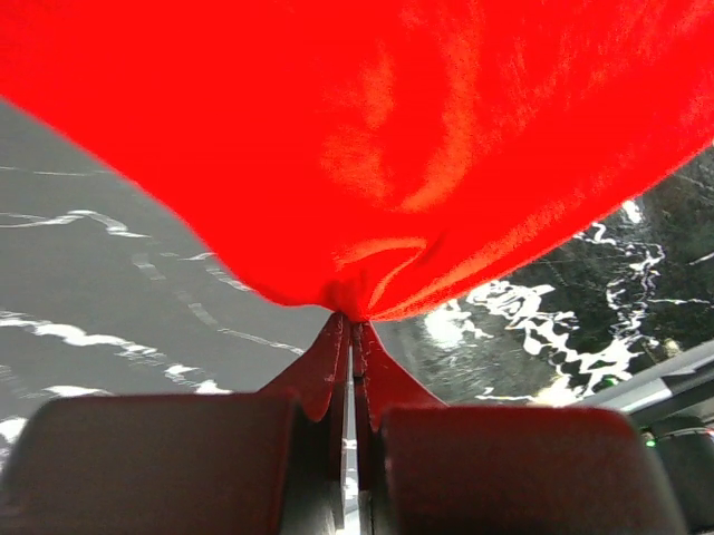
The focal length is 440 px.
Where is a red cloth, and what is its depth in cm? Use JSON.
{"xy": [373, 156], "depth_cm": 12.0}
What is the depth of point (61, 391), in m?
0.18
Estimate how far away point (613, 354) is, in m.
0.23
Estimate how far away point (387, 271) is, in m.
0.14
